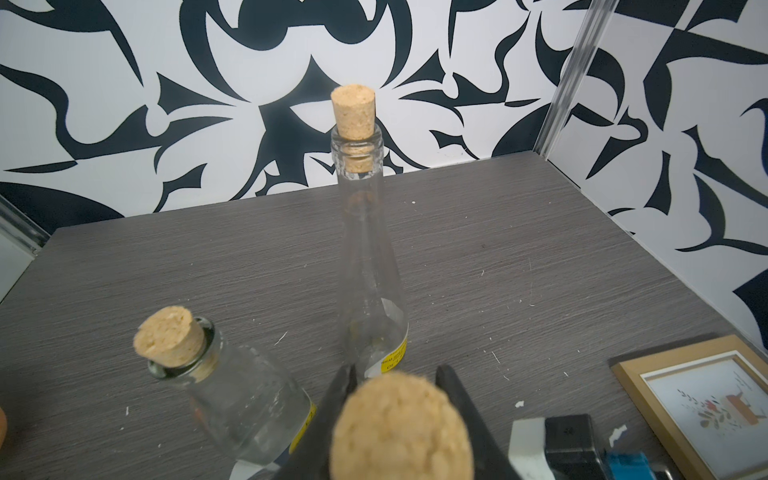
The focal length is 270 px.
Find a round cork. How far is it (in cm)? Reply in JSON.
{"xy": [401, 435], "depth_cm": 6.0}
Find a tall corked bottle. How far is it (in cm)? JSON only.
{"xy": [356, 162], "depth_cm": 14.6}
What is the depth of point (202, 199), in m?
0.595
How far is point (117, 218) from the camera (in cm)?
56.0
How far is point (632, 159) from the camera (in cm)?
56.7
